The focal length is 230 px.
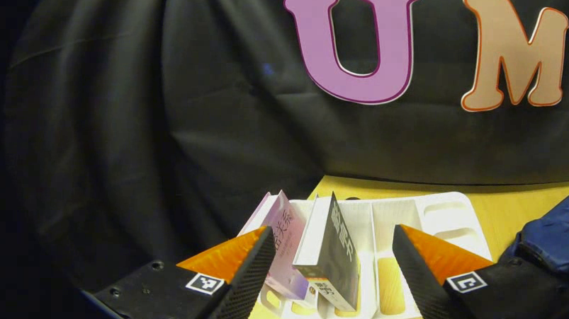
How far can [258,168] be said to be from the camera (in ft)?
2.422

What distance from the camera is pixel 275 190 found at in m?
0.808

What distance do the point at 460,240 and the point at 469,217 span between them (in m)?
0.051

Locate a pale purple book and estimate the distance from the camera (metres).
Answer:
[281,245], 0.331 metres

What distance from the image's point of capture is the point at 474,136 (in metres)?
0.392

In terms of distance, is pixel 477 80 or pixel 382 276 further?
pixel 382 276

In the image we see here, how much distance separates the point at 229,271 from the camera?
96 mm

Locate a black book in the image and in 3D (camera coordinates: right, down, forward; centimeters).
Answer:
[334, 249], at (6.5, 15.1, 30.2)

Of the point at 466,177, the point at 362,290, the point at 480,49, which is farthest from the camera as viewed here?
the point at 466,177

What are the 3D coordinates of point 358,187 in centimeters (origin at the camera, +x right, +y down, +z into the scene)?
(23.6, 11.0, 71.0)

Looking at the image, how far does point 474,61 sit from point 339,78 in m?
0.299

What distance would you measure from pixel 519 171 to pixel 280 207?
658 mm

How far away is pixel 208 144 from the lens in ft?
2.086

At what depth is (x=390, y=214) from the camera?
0.376 m

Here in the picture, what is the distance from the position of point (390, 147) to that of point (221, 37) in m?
0.542

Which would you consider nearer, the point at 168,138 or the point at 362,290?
the point at 362,290

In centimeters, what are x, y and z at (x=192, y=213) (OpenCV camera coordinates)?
(-28.8, 19.4, 64.4)

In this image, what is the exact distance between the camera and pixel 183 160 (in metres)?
0.628

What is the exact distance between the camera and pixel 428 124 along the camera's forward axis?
0.431 metres
